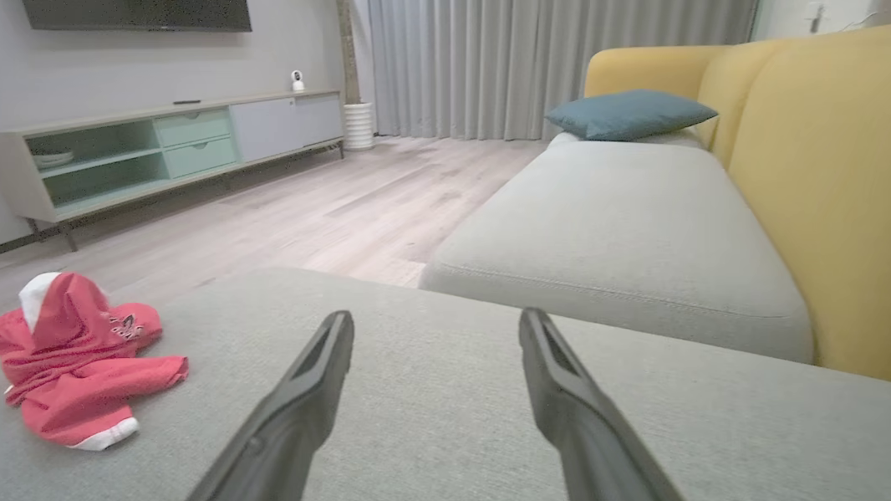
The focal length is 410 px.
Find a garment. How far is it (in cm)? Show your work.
Pixel: (67, 340)
Edges: (24, 421), (130, 303)
Apparent size = √((130 - 24)² + (421 - 303)²) = 159 px
Actual size ≈ 15.5 cm
Depth = focal length × actual size / apparent size = 410 × 15.5 / 159 = 40.0 cm
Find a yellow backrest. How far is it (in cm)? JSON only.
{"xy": [847, 161], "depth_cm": 54.4}
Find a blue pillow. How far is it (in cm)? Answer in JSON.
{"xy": [620, 116], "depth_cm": 148.1}
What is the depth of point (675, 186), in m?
0.923
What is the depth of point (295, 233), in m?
1.792
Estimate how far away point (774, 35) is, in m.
2.076
